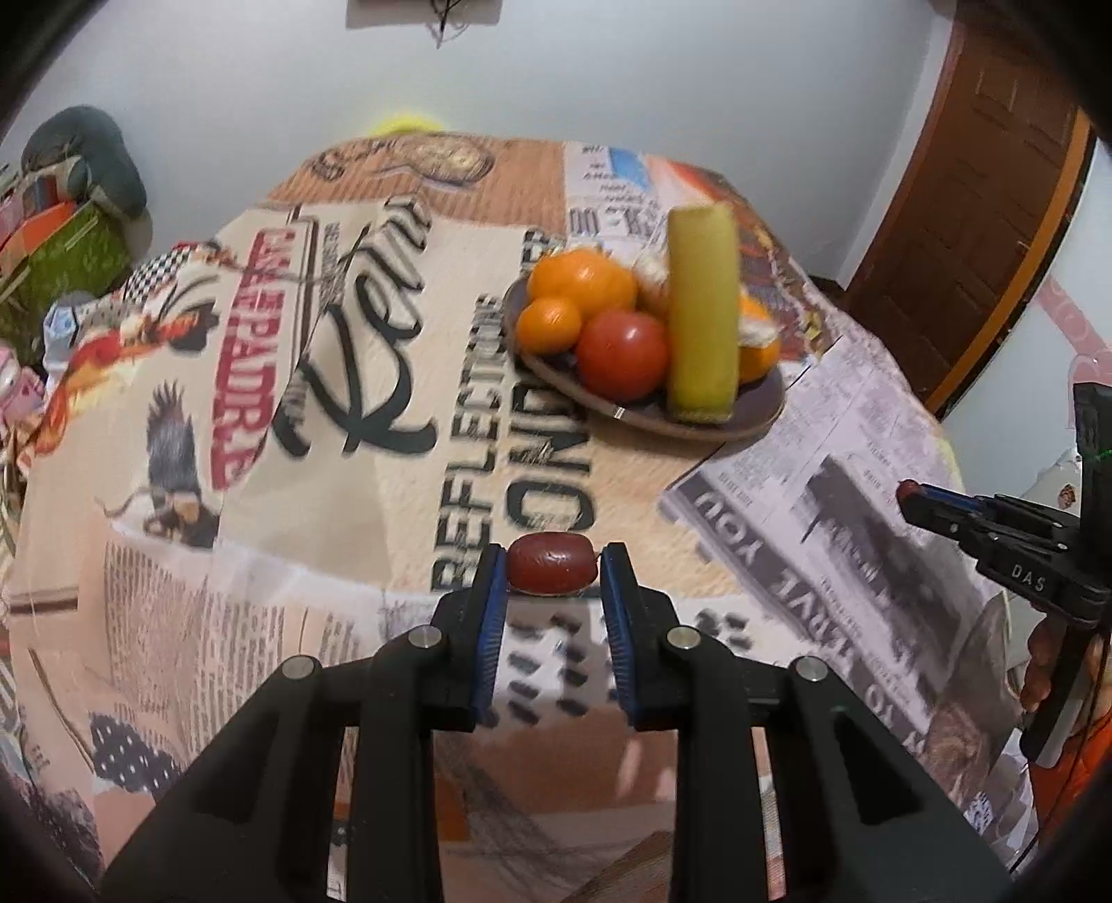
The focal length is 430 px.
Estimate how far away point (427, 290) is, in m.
0.28
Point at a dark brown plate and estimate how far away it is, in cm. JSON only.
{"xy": [758, 406], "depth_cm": 24.5}
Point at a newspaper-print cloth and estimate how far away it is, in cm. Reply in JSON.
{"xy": [268, 468], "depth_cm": 15.5}
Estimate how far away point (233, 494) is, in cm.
14.2
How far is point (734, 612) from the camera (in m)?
0.17
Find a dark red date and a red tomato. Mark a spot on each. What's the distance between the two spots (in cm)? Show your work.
Dark red date: pixel (542, 562), depth ≈ 11.8 cm
Red tomato: pixel (623, 346), depth ≈ 20.3 cm
Difference in the image plane ≈ 9.0 cm
Depth difference = 20.3 - 11.8 = 8.5 cm
Total distance = √(difference in the image plane² + depth difference²) = √(9.0² + 8.5²) = 12.4 cm
